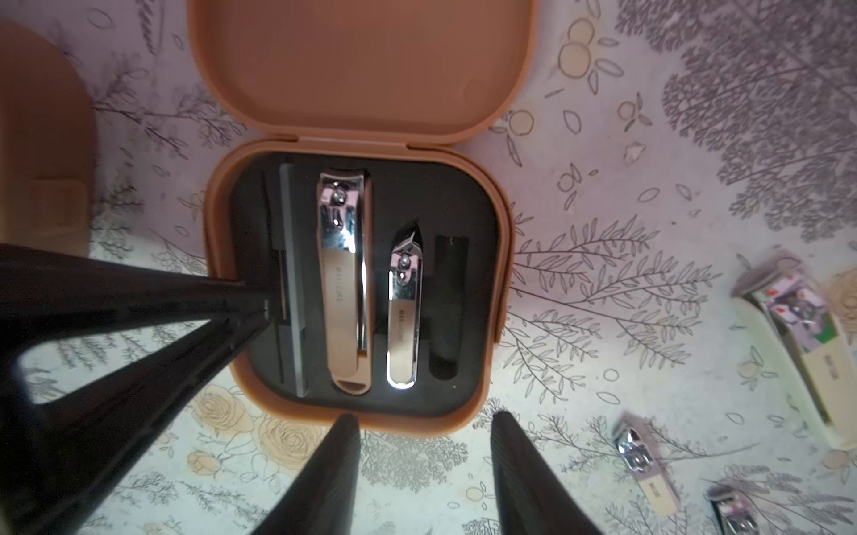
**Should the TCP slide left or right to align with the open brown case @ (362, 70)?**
Relative to the end effector, the open brown case @ (362, 70) falls on the left.

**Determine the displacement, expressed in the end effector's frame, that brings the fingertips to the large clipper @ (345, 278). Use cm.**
The TCP reaches the large clipper @ (345, 278) after a tool-frame translation of 3.0cm left, 3.3cm up and 3.5cm forward.

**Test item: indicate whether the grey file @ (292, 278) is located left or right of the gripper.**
From the hand's current position, the grey file @ (292, 278) is to the left.

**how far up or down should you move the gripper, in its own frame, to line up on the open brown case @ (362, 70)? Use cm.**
The TCP, moving up or down in the gripper's frame to center on the open brown case @ (362, 70), needs to go 9.7cm up.

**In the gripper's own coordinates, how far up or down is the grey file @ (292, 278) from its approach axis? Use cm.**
In the gripper's frame, the vertical correction needed to align with the grey file @ (292, 278) is 3.2cm up.

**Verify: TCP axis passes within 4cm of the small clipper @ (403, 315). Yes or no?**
Yes.

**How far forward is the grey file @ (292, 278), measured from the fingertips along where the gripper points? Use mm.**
To be level with the grey file @ (292, 278), the gripper must still advance 38mm.

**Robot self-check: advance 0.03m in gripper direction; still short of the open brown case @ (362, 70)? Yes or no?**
Yes.

